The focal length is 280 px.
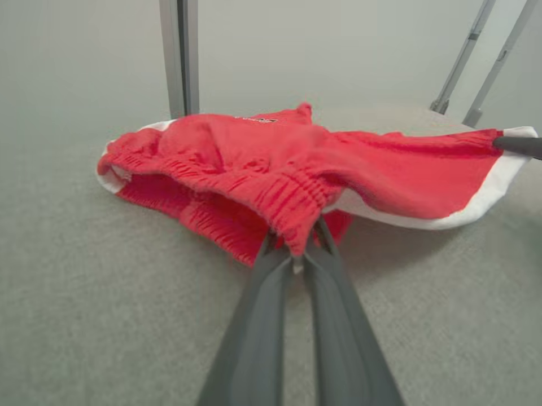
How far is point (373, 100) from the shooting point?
2.802 ft

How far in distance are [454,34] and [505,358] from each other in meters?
1.073

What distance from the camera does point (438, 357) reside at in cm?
15.6

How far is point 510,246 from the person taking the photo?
242mm

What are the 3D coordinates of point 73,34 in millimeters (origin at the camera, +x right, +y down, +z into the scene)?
(-302, -259, 435)

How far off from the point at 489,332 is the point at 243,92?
61.4 centimetres

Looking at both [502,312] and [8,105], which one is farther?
[8,105]

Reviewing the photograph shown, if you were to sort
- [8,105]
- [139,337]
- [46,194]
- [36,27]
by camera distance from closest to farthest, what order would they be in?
[139,337], [46,194], [36,27], [8,105]

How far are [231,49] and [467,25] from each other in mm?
866

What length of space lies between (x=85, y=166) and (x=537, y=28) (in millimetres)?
1206

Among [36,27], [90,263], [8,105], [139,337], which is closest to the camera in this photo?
[139,337]

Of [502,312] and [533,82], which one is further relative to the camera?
[533,82]

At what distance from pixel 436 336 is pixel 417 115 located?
501mm

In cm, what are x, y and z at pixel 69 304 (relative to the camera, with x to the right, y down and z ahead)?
(-10.7, 5.4, 15.7)

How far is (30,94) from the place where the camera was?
1.494 feet

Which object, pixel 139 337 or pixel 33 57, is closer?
pixel 139 337

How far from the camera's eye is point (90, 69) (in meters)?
0.474

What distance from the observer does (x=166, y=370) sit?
0.449ft

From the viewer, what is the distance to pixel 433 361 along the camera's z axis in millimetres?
154

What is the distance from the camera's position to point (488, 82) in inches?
35.58

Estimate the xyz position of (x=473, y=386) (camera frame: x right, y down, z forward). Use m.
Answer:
(0.117, 0.108, 0.146)

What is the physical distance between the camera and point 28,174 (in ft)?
0.798

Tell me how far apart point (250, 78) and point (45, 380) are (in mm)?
611
